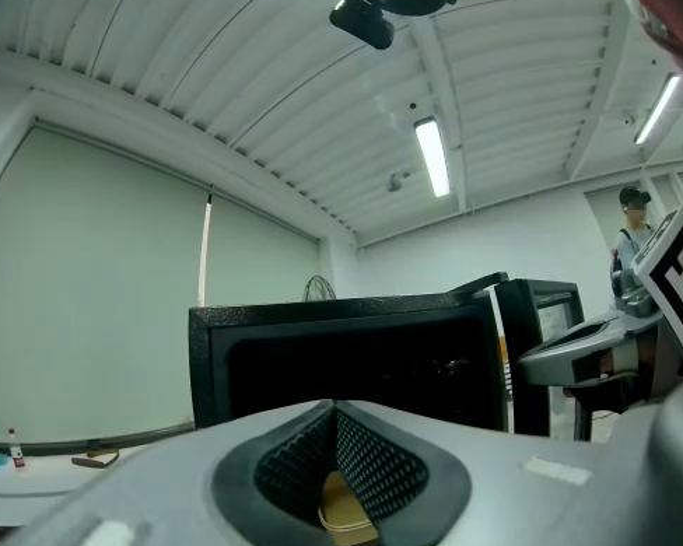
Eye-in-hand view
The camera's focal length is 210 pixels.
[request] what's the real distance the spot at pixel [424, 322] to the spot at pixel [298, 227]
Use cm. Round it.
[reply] Somewhere around 283 cm.
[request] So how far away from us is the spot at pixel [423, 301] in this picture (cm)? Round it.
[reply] It's 23 cm away.
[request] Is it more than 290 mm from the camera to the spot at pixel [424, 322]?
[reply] no
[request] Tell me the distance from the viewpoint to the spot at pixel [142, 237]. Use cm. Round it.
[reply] It's roughly 120 cm from the lens.
